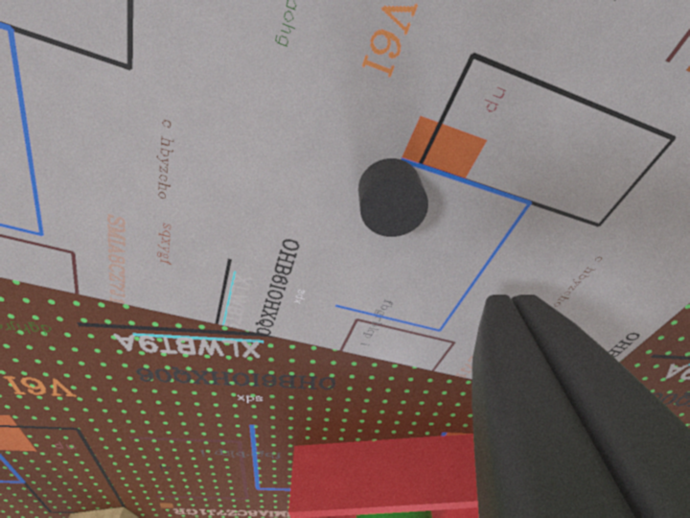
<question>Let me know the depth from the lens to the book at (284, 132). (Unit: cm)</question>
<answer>It's 10.3 centimetres away.</answer>
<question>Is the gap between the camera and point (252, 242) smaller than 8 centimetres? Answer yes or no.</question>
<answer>no</answer>
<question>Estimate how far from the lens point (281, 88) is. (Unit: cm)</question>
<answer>Looks like 9.6 centimetres.</answer>
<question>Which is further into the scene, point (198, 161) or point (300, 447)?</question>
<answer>I think point (300, 447).</answer>
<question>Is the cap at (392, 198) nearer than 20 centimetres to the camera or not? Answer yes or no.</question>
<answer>yes</answer>
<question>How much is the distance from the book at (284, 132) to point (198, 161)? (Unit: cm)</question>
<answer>I'd say 2.6 centimetres.</answer>
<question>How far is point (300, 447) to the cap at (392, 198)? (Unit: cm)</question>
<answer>Close to 18.0 centimetres.</answer>
